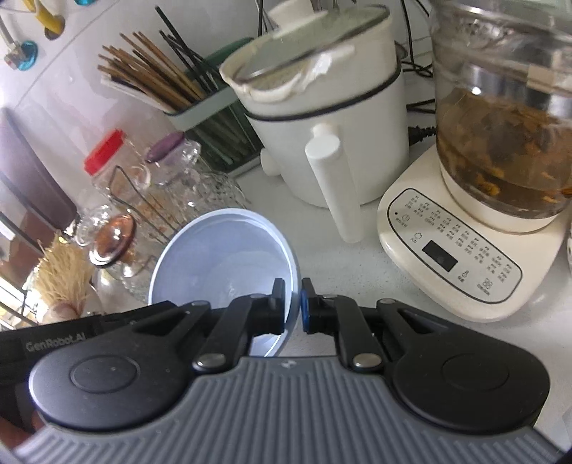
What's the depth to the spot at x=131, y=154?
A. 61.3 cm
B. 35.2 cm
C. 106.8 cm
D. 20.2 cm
B.
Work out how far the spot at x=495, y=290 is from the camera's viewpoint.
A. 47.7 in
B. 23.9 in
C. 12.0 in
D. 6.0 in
D.
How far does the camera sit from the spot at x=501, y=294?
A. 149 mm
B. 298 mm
A.
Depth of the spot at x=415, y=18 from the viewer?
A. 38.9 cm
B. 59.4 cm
A.
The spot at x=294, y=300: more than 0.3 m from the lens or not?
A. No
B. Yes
A.
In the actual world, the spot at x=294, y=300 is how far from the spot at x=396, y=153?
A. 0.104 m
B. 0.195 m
B.
